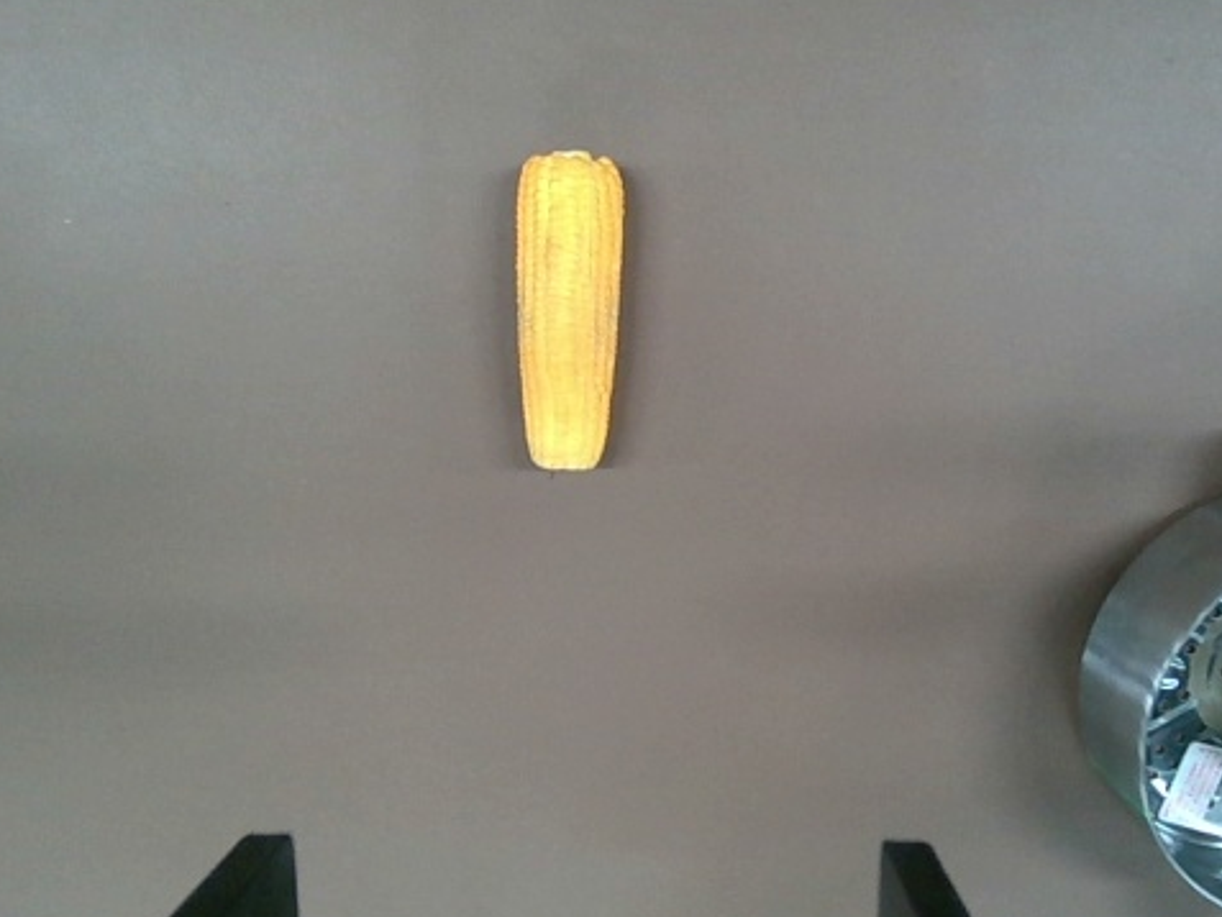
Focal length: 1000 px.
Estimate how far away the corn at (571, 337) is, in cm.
47.9
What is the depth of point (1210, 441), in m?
0.547
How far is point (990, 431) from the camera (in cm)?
54.1
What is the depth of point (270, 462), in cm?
53.4
